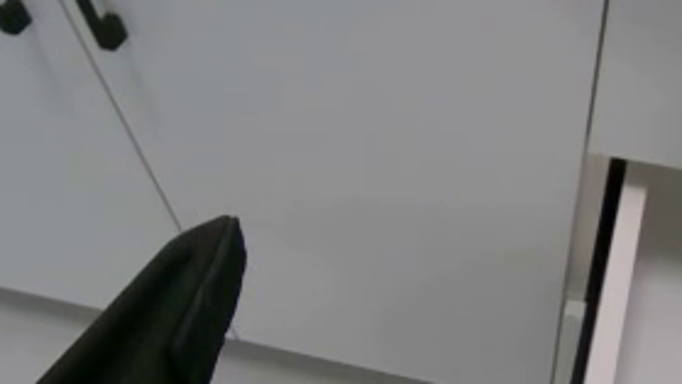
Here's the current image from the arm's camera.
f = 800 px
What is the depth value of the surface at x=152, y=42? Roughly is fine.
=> 651 millimetres
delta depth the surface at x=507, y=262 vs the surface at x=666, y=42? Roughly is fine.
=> 221 millimetres
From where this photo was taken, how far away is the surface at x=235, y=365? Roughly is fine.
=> 1081 millimetres
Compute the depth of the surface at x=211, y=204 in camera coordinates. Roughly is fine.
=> 787 millimetres
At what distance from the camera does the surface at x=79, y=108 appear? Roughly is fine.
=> 747 millimetres
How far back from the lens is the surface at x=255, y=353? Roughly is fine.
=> 1090 millimetres
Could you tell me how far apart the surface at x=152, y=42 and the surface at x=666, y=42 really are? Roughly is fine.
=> 375 millimetres
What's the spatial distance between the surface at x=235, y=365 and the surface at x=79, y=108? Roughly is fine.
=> 452 millimetres
